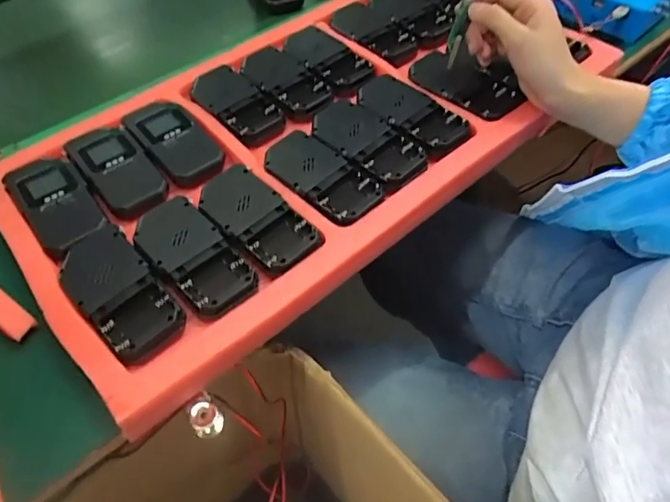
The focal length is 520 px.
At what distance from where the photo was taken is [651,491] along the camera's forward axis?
289 mm

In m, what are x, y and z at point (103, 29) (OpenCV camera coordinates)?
(-0.396, -0.380, 0.844)

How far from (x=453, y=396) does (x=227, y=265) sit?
0.311m

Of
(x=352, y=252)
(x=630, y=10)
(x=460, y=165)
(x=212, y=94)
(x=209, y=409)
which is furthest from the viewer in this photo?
(x=630, y=10)

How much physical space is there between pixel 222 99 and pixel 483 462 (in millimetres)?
435

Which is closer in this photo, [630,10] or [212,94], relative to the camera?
[212,94]

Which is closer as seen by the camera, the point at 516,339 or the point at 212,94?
the point at 212,94

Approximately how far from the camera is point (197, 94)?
20.23 inches

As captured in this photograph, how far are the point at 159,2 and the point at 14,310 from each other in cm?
55.4

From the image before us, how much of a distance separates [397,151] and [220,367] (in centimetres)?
24.3

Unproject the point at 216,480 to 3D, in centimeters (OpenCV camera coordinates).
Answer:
(-12.5, 24.1, 54.7)

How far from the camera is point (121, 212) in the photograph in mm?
428

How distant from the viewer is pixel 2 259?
401mm

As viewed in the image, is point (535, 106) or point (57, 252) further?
point (535, 106)

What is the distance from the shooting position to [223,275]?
0.394 meters

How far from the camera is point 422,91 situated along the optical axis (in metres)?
0.501

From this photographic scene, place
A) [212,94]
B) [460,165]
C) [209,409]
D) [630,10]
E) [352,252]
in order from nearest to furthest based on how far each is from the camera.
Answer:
1. [209,409]
2. [352,252]
3. [460,165]
4. [212,94]
5. [630,10]

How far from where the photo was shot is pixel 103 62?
3.053 ft

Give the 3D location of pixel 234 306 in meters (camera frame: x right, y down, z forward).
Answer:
(-0.073, 0.040, 0.369)

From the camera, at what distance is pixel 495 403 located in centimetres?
55.2

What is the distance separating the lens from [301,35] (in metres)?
0.575

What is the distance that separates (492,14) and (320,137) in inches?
7.14

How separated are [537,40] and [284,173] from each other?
0.790 ft
